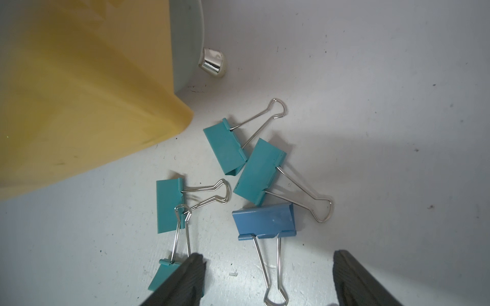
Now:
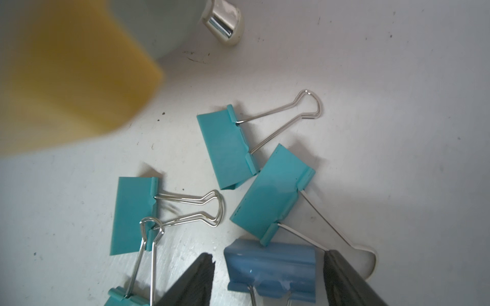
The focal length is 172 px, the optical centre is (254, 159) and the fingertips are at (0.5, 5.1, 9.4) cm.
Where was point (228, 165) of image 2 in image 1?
[228, 159]
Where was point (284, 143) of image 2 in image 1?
[264, 137]
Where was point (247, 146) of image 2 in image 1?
[239, 144]
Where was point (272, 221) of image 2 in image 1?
[261, 189]
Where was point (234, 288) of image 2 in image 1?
[242, 238]
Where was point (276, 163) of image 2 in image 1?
[259, 151]
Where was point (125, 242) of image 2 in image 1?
[166, 224]
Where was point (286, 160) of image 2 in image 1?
[265, 148]
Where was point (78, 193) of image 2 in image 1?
[126, 201]
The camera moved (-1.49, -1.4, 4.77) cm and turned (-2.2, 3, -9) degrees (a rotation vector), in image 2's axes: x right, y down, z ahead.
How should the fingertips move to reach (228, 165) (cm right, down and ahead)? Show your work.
Same point in image 1: (228, 159)
Lens distortion: small
Corrected for the turn = (228, 159) rotated by (2.2, -3, 9) degrees = (220, 148)
Disparity in y = 148 - 165 = -17 px
Pixels from centre = 148 - 159 = -11 px
Depth = (focal length × move down - pixels from centre × move ahead) / disparity = (172 × (-1.4) - (-11) × 4.77) / (-17) = (-240.8 - (-52.47)) / (-17) = -188.33 / (-17) = 11.1 cm
Right of the camera = (x - centre x) × depth / focal length = (228 - 254) × 11.1 / 172 = -1.7 cm
Down from the camera = (y - centre y) × depth / focal length = (165 - 159) × 11.1 / 172 = 0.4 cm
From the fingertips = (right, down, depth) - fingertips = (-1.7, 0.4, 11.1) - (0.5, 5.1, 9.4) = (-2.2, -4.7, 1.7) cm
If I closed now, would that point be between the fingertips? no
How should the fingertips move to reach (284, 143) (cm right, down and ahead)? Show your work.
Same point in image 1: (264, 137)
Lens distortion: small
Corrected for the turn = (264, 137) rotated by (2.2, -3, 9) degrees = (259, 131)
Disparity in x = 259 - 284 = -25 px
Pixels from centre = 259 - 254 = 5 px
Depth = (focal length × move right - pixels from centre × move ahead) / disparity = (172 × (-1.49) - 5 × 4.77) / (-25) = (-256.28 - 23.85) / (-25) = -280.13 / (-25) = 11.2 cm
Right of the camera = (x - centre x) × depth / focal length = (284 - 254) × 11.2 / 172 = 2.0 cm
Down from the camera = (y - centre y) × depth / focal length = (143 - 159) × 11.2 / 172 = -1.0 cm
From the fingertips = (right, down, depth) - fingertips = (2.0, -1.0, 11.2) - (0.5, 5.1, 9.4) = (1.5, -6.1, 1.8) cm
If I closed now, would that point be between the fingertips? no
